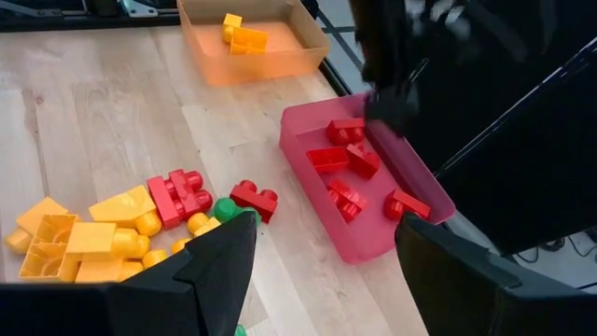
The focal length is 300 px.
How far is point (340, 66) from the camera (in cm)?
207.4
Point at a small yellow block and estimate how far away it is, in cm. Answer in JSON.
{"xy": [233, 20], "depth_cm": 59.4}
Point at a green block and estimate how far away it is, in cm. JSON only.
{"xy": [225, 208], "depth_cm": 38.3}
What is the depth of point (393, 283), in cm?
42.8
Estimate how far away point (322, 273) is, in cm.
40.9
